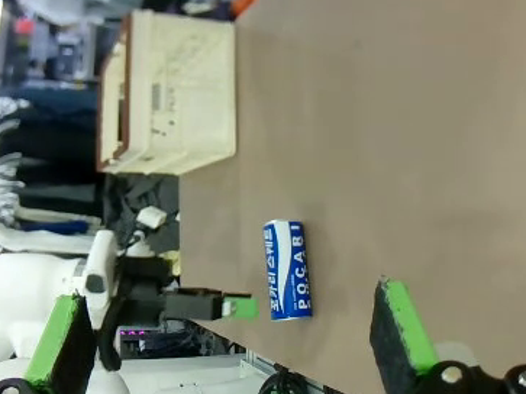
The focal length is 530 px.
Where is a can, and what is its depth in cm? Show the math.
Pixel: (287, 271)
Edges: (282, 221), (291, 319)
Apparent span = √((291 - 282)² + (319 - 221)²) = 98 px
Real span ≈ 13.0 cm
Depth = focal length · real span / apparent span = 530 · 13.0 / 98 = 70.3 cm
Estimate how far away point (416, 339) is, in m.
0.11
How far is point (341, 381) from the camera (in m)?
0.58
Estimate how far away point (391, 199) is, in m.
0.52
